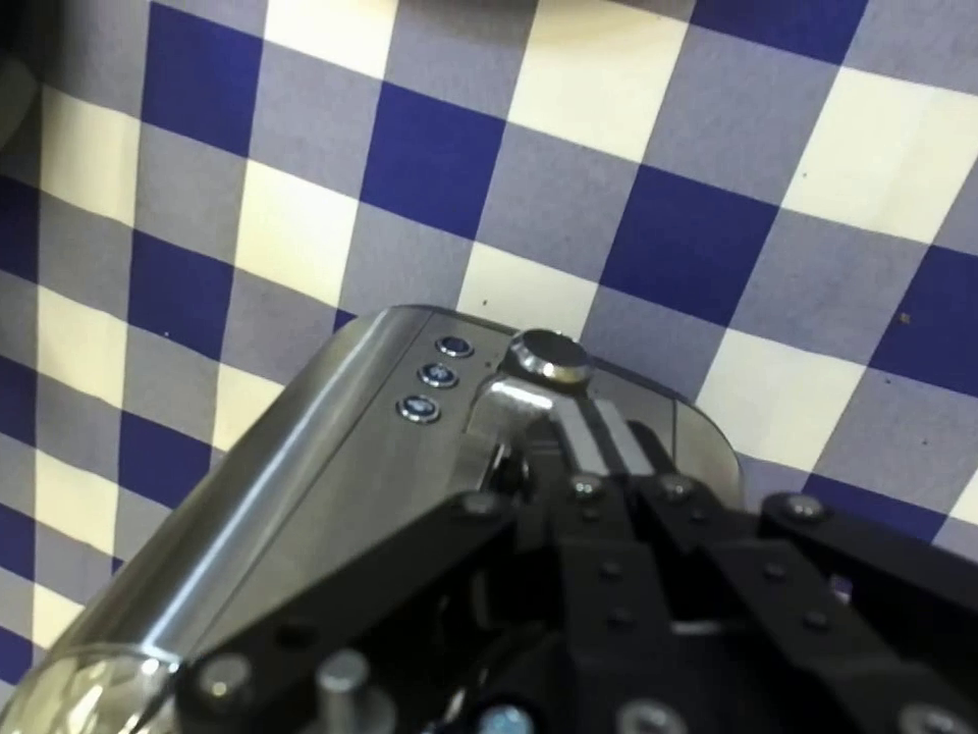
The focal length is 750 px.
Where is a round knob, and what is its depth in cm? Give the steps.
Position in the image: (546, 353)
Endpoints: (511, 341), (591, 371)
Size in pixels = √((591 − 511)² + (371 − 341)²) = 85 px
Physical size ≈ 2.4 cm
Distance = focal length × physical size / size in pixels = 750 × 2.4 / 85 = 21.2 cm
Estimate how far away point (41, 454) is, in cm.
35.1
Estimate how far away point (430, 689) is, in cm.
10.8
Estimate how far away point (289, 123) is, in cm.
26.1
